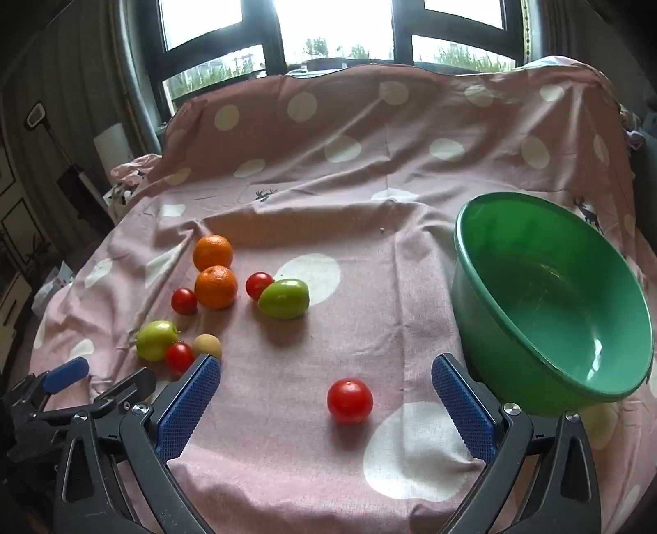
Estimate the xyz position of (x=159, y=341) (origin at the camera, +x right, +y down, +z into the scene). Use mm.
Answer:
(-148, 52, 183)

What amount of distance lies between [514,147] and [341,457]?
566 mm

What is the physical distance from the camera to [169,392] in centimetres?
7.3

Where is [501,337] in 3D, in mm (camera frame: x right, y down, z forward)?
(91, 29, 108)

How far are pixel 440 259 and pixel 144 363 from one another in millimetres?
291

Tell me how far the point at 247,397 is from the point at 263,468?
58 mm

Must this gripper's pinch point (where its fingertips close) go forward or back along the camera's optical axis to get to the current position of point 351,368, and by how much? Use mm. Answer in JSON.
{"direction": "forward", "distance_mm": 49}

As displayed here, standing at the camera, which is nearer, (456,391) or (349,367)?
(456,391)

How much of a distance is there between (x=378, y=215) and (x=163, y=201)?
1.464 ft

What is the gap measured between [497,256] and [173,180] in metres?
0.646

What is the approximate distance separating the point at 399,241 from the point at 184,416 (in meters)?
0.223

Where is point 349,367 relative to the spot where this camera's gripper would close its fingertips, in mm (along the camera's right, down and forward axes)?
(15, 26, 50)

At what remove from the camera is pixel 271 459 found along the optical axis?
136 mm

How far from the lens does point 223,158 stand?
50.0 centimetres

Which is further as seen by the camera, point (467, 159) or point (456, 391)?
point (467, 159)

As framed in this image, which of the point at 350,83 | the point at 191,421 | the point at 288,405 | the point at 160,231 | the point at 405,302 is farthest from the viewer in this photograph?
the point at 350,83

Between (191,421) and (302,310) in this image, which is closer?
(191,421)

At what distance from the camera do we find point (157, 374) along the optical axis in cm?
18.6

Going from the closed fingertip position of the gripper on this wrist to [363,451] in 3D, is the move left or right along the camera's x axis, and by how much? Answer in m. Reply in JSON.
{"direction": "right", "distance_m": 0.021}

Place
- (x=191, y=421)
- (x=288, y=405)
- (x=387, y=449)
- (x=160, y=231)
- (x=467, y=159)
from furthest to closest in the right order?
(x=467, y=159)
(x=160, y=231)
(x=288, y=405)
(x=387, y=449)
(x=191, y=421)

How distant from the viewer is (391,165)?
0.387 m

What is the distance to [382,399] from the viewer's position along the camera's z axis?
0.156 meters

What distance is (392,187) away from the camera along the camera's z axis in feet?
1.169

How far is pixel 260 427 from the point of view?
15.3cm

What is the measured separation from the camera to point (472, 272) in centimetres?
12.4

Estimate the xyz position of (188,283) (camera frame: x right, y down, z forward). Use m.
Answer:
(-0.161, 0.002, 0.263)

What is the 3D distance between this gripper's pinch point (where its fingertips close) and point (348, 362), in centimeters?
5.9
